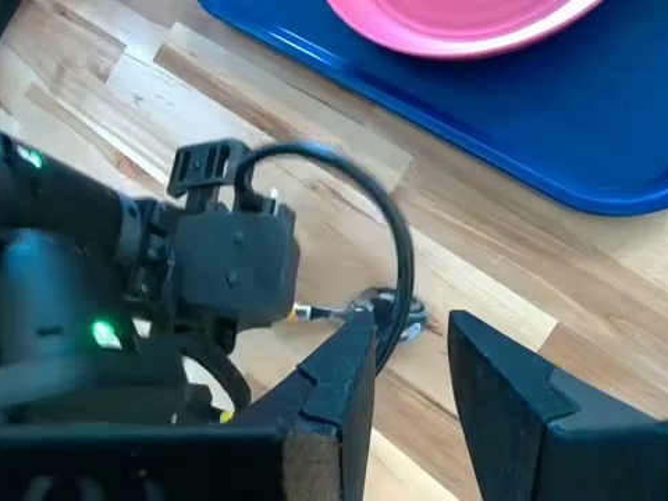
Operator: hey which is further back, the point at (194,270) or the point at (452,113)
Robot: point at (452,113)
Operator: What's the straight distance from the point at (361,370) over to the point at (493,66) in cm?
Robot: 30.3
Operator: Which of the point at (493,66) or the point at (361,370) is the shorter distance from the camera?
Robot: point at (361,370)
